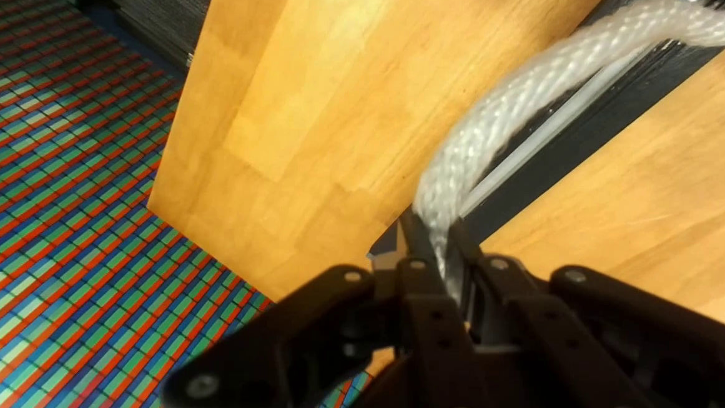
**Which one is less deep in the scene, the spot near (549, 165) or point (58, 166)?**
The spot near (549, 165).

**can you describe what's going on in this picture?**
a black gripper is at the bottom of the view, with a thick white braided rope between its fingers. behind it are light wooden surfaces with a dark strip running between them. off to the left there's a colourful grid pattern of red, green and blue rectangles.

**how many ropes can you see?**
there's one rope.

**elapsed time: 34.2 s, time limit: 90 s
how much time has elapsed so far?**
34.2 s

**I need the depth offset of point (142, 0) relative to point (268, 72), please. [cm] Roughly is fine.**
91 centimeters.

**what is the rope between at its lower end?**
the rope's lower end is between the fingers of the black gripper.

**Tell me the depth offset from point (505, 376) to point (131, 333). [cm] Roughly is fine.**
75 centimeters.

